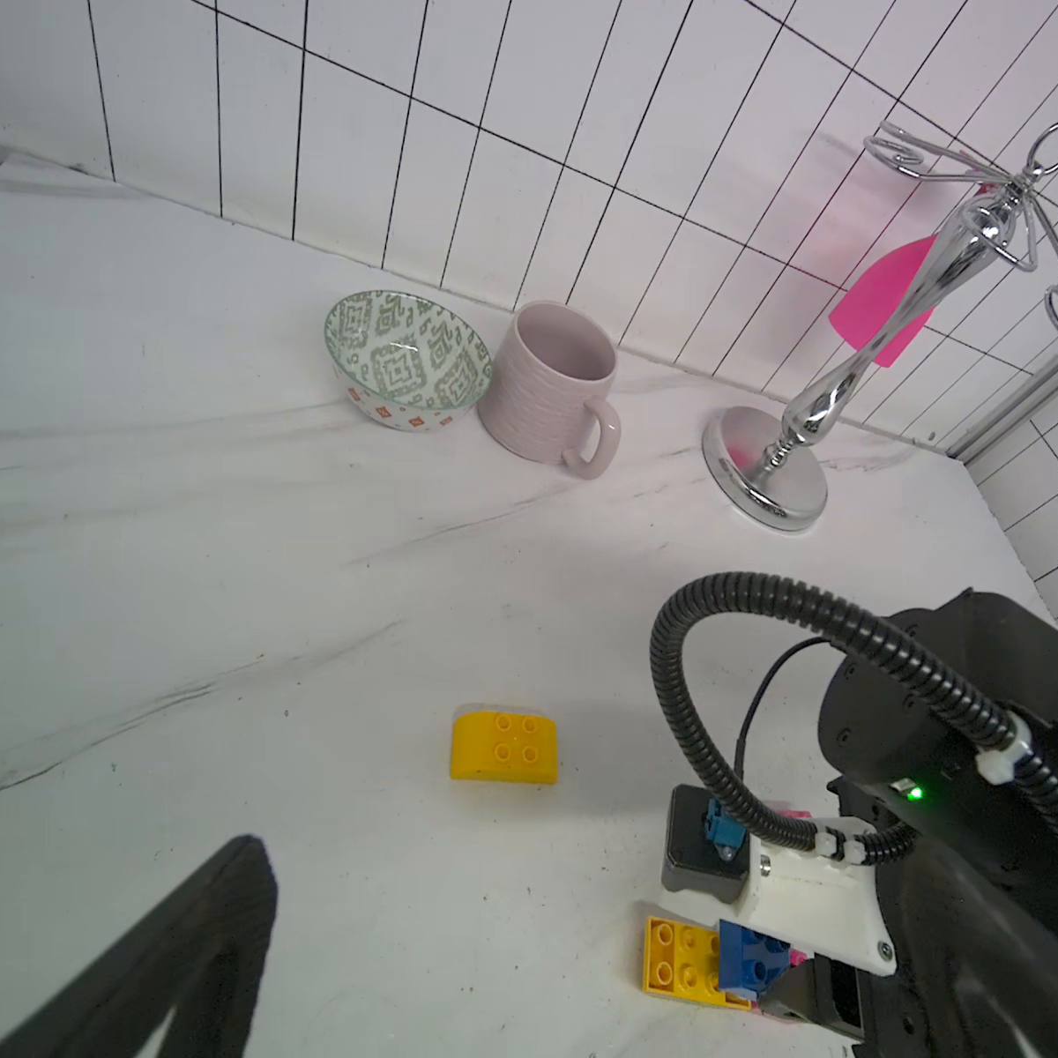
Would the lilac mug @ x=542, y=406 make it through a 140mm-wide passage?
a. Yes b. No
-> a
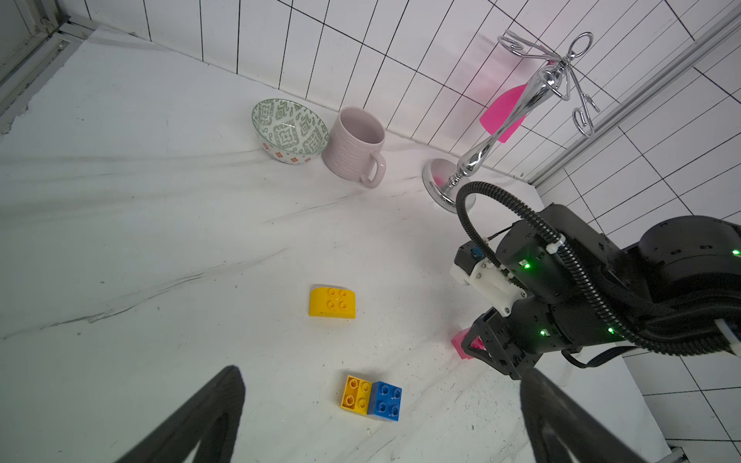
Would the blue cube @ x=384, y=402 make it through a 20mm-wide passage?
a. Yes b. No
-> b
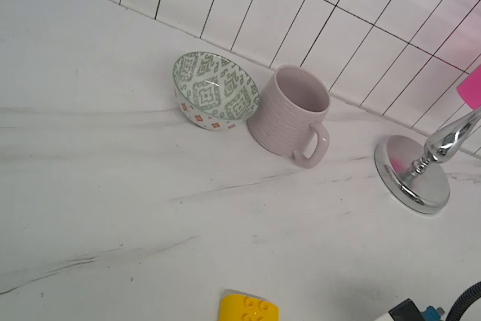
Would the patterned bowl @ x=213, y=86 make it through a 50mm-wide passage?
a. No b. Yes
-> a
